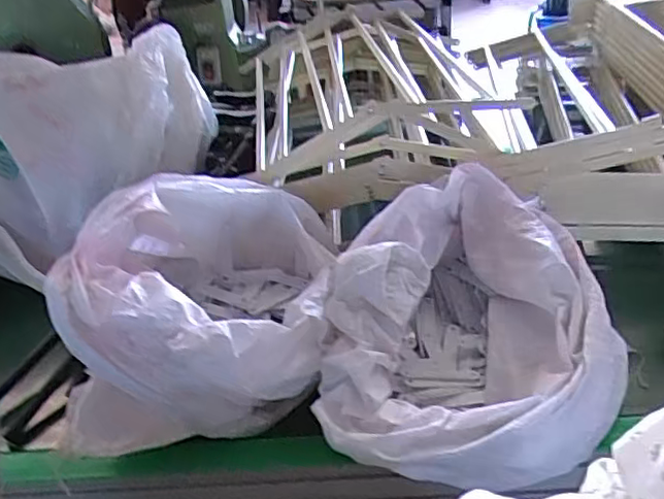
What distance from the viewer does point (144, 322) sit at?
0.622 meters

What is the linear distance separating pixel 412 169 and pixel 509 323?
0.285 metres

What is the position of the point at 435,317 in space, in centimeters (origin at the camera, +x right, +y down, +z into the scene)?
(13.6, 8.8, 83.8)

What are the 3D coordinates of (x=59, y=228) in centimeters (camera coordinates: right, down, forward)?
(-42.8, -3.3, 100.5)

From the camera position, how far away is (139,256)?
843 mm

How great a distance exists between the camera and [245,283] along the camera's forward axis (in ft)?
2.838

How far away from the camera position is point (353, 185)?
3.033 ft

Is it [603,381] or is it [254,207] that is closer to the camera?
[603,381]

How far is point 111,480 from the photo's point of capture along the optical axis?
68.6cm

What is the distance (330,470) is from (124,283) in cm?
29.4

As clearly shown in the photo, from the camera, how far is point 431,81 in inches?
60.12

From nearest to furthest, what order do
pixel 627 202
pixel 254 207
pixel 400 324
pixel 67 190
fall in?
pixel 400 324, pixel 254 207, pixel 627 202, pixel 67 190

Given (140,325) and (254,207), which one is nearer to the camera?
(140,325)

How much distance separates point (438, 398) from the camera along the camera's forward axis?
0.716 metres

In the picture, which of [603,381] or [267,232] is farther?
[267,232]

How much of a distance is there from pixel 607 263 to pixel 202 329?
654 millimetres

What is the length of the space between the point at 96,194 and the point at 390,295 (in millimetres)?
558

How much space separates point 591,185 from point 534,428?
435mm

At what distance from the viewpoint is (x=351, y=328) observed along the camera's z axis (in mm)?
649

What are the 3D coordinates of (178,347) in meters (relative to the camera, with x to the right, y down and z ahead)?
(-0.147, 0.094, 0.614)

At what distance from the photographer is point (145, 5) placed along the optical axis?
191.5 cm

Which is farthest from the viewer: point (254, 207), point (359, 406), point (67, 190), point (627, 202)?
point (67, 190)

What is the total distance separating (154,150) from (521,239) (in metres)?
0.639
